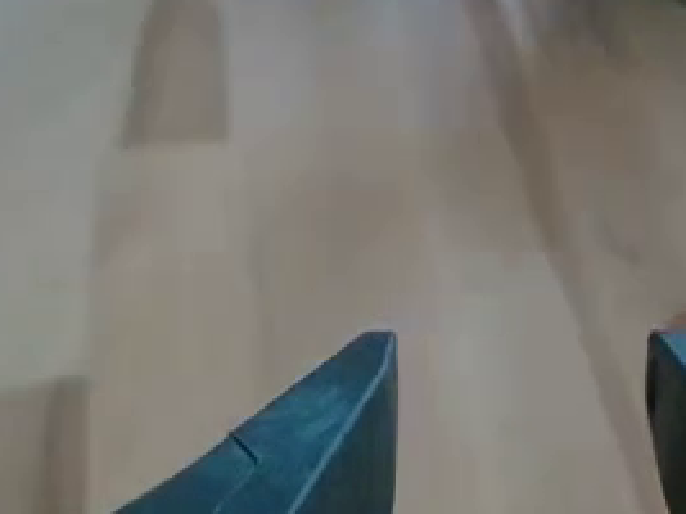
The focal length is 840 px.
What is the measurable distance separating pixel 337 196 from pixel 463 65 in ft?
0.22

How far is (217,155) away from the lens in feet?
0.81

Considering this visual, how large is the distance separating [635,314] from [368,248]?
0.07 m

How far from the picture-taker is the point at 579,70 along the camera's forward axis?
0.27 meters

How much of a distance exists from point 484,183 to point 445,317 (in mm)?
46

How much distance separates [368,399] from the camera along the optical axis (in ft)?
0.28

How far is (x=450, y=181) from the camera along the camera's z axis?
24.2cm

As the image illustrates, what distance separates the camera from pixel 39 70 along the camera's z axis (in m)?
0.26

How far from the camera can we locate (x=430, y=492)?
0.639 ft

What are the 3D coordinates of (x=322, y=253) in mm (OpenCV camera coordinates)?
(-5, -1, 229)

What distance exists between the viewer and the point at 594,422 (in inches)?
7.99

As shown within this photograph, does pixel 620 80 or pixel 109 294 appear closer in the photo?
pixel 109 294

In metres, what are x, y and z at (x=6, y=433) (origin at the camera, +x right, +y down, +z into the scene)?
(-0.076, 0.040, 0.204)

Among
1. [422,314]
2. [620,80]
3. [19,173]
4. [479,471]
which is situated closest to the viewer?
[479,471]

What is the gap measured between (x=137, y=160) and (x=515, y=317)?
115 mm

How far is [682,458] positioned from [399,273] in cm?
13.9

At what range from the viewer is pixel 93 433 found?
0.668 ft

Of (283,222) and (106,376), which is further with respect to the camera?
(283,222)

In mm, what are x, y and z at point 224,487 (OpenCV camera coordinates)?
(-9, 18, 67)

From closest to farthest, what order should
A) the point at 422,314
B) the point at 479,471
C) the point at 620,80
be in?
the point at 479,471
the point at 422,314
the point at 620,80

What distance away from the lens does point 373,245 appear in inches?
9.08

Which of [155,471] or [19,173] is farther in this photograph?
[19,173]

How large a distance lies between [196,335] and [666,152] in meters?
0.15
